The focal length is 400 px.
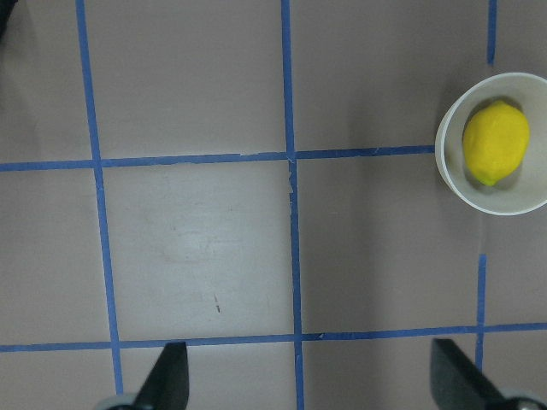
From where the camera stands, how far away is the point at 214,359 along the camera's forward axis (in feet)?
1.728

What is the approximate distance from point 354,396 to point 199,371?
0.211m

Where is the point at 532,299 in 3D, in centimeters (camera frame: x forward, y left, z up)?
(51.7, -33.7, -12.2)

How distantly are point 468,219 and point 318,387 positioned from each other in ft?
0.972

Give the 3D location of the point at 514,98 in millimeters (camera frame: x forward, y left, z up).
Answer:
(454, -274, 124)

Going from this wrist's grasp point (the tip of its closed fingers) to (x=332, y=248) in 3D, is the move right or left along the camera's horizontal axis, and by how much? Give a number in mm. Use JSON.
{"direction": "right", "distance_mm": 60}

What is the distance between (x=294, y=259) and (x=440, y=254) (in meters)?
0.187

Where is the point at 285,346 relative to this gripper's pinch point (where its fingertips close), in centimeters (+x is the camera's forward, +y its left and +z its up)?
(36.4, -0.1, -12.8)

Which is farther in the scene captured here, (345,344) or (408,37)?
(345,344)

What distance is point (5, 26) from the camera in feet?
1.515

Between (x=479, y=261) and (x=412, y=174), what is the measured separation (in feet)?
0.476

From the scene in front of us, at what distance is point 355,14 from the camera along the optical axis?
0.463 meters

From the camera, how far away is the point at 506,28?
1.536ft

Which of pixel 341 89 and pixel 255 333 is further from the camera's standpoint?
pixel 255 333

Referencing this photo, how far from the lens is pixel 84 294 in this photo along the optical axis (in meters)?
0.512

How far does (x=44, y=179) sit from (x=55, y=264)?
10.8 cm

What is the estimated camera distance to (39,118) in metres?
0.479

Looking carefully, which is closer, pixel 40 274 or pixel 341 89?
pixel 341 89

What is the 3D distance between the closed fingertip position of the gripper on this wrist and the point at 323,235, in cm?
34.6

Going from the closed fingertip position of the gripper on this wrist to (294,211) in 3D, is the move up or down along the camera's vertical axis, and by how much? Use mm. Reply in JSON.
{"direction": "up", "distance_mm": 51}

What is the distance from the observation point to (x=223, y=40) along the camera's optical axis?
0.467 metres

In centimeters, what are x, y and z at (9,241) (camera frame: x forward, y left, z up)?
(50.1, 33.7, -4.4)

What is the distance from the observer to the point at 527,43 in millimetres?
471

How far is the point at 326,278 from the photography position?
511mm

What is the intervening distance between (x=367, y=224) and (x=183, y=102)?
273mm
